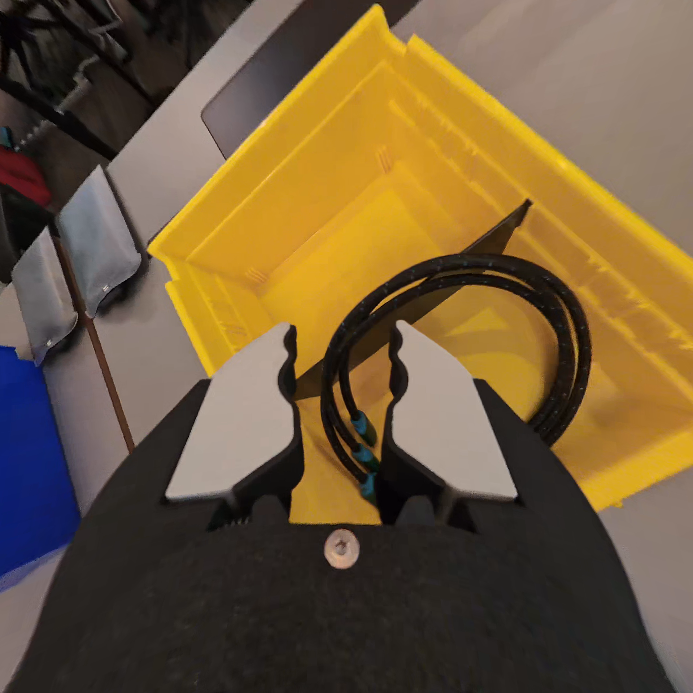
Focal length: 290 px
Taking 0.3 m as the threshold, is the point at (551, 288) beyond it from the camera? no
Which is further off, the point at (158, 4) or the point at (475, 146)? the point at (158, 4)
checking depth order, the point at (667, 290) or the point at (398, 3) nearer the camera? the point at (667, 290)
